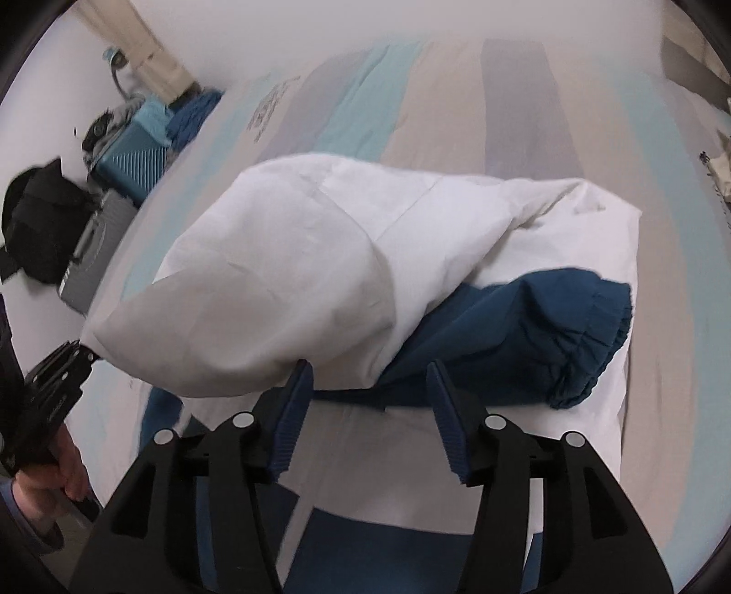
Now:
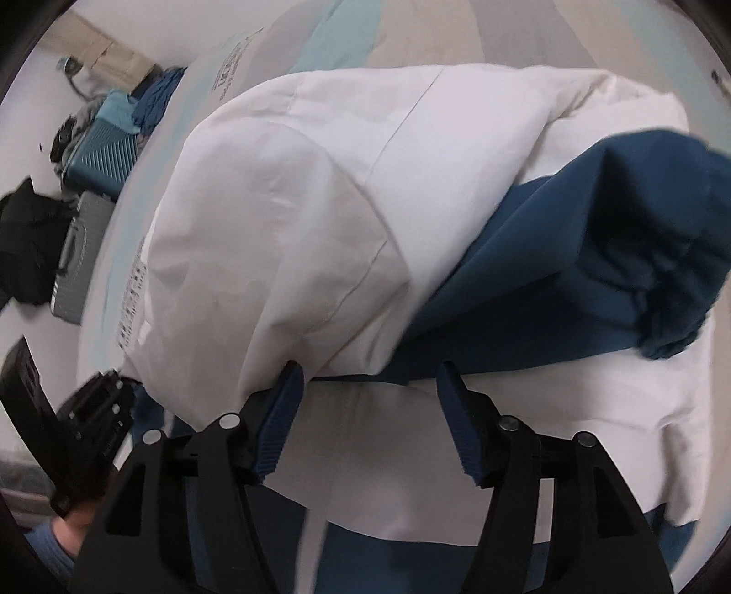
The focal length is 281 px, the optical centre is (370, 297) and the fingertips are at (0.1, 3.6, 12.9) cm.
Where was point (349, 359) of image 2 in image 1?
[351, 373]
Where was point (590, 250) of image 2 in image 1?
[521, 334]
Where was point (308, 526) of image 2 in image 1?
[296, 511]
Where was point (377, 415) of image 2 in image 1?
[362, 430]
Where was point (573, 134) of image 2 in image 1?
[526, 242]
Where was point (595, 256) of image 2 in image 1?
[522, 340]
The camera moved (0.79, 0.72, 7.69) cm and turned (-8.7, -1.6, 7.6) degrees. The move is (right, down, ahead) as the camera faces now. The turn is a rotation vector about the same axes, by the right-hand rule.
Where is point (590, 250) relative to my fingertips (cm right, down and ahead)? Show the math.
Same point in image 1: (521, 334)
Lens distortion: too large to triangulate
Depth by eye ≈ 11.6 cm
Right of the camera ≈ 12.0 cm
Down from the camera ≈ -2.5 cm
From the fingertips = (right, down, depth) − fingertips = (12.0, -2.5, 11.6) − (0.1, 3.6, 12.9) = (11.9, -6.1, -1.3) cm
Would the fingertips close on that exact spot? no
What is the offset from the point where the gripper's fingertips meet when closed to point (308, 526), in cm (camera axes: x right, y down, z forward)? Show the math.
Same point in image 1: (296, 511)
Lens distortion: large, but it has little effect on this depth
Without the rotation = (296, 511) rotated by (8.7, 1.6, -7.6) degrees = (334, 456)
Disparity in y = 456 − 526 = -70 px
Pixels from centre = 456 − 297 = 159 px
Depth = (focal length × move down − pixels from centre × move ahead) / disparity = (281 × 0.72 − 159 × 7.69) / (-70) = (202.32 − 1222.71) / (-70) = -1020.39 / (-70) = 14.6 cm
Right of the camera ≈ -4.4 cm
Down from the camera ≈ 16.2 cm
From the fingertips = (right, down, depth) − fingertips = (-4.4, 16.2, 14.6) − (0.1, 3.6, 12.9) = (-4.5, 12.6, 1.7) cm
Would the fingertips close on that exact spot? no
